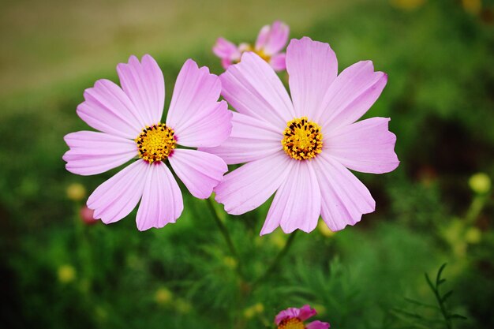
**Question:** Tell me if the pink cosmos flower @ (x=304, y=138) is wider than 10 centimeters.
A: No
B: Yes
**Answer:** A

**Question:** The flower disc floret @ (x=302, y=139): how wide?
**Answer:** 1.5 centimeters

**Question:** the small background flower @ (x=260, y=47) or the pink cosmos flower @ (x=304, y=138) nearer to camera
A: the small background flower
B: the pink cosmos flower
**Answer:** B

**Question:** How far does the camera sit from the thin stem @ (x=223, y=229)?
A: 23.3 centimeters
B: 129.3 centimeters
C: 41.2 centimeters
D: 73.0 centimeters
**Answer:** A

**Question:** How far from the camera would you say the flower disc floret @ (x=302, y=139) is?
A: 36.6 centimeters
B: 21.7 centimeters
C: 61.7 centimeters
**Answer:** B

